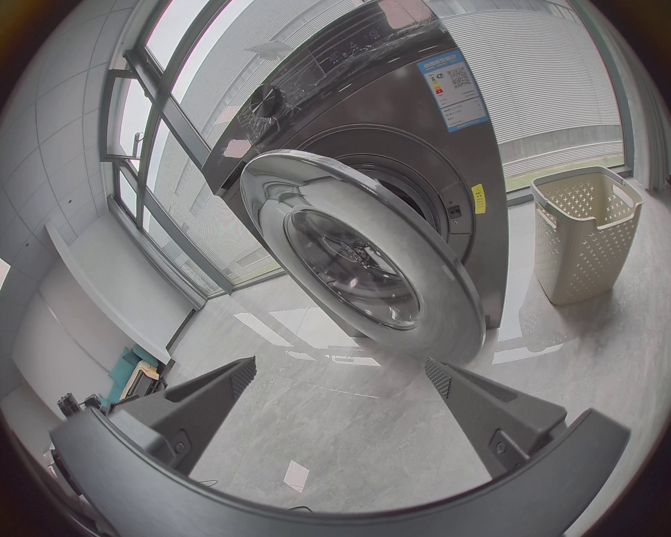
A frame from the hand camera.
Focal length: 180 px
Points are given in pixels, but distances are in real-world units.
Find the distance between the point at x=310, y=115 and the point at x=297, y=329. 103.6 cm
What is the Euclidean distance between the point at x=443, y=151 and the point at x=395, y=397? About 66.5 cm, straight-line.
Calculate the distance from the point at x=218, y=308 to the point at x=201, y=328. It comes to 39.9 cm.
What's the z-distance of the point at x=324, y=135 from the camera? Around 25.9 cm.
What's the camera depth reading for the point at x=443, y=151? 22.2 cm or so.
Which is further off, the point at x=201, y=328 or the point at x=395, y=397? The point at x=201, y=328 is more distant.
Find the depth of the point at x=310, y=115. It's roughly 23.5 cm from the lens.
